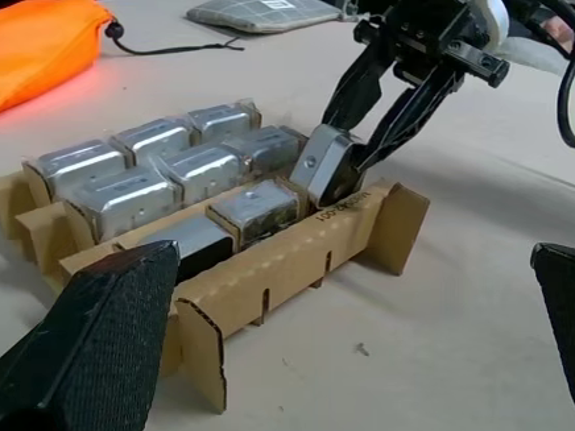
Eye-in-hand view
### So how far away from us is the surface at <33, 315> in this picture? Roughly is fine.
24 centimetres

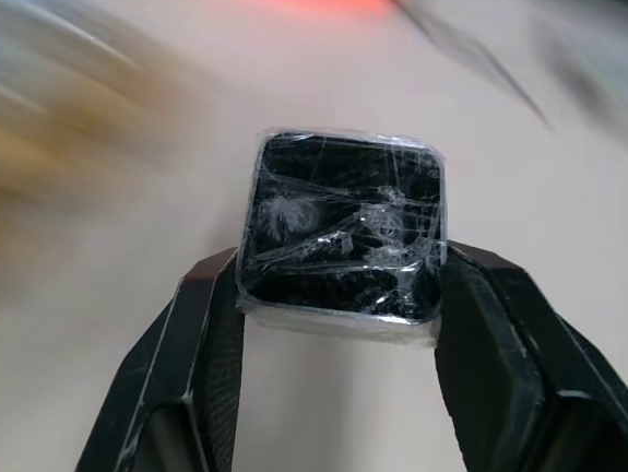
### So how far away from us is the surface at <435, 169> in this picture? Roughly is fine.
10 centimetres

